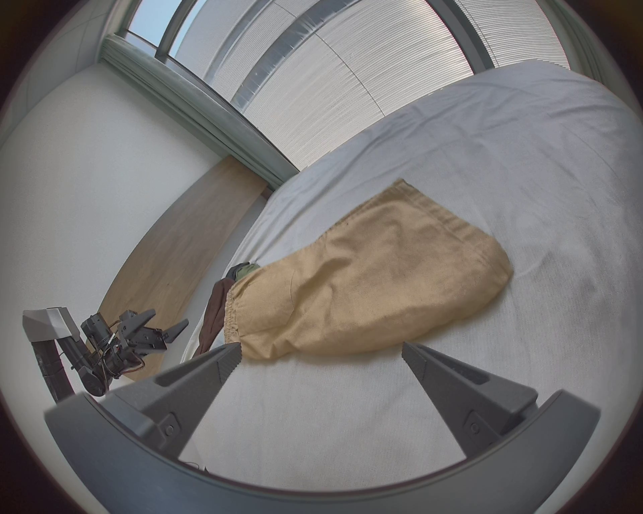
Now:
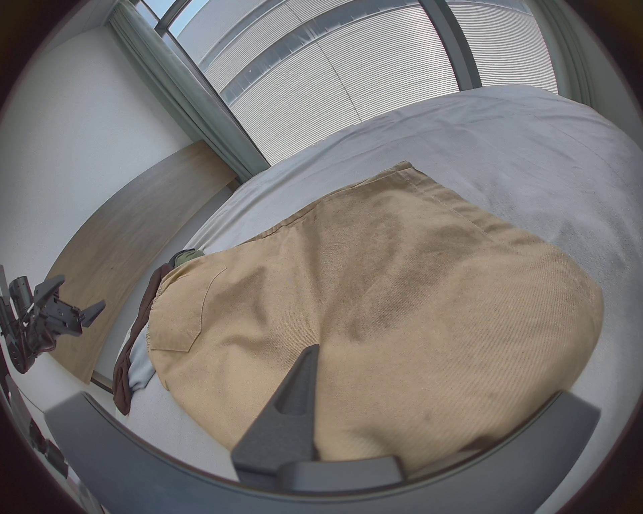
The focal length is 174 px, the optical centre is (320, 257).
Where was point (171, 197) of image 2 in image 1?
[212, 213]
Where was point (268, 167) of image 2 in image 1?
[297, 172]
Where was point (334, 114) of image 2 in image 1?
[353, 113]
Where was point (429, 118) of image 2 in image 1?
[448, 121]
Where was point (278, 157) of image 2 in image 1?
[304, 160]
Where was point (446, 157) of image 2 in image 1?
[464, 180]
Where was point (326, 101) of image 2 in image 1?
[343, 101]
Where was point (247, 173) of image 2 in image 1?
[277, 180]
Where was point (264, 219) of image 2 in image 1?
[312, 236]
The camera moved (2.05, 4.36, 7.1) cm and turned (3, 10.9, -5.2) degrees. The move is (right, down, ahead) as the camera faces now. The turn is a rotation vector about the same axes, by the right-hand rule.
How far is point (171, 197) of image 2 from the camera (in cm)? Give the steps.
Match in image 1: (212, 213)
Lens distortion: too large to triangulate
Depth by eye ≈ 75.0 cm
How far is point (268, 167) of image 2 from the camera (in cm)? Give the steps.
Match in image 1: (297, 172)
Lens distortion: too large to triangulate
Depth by eye ≈ 110.2 cm
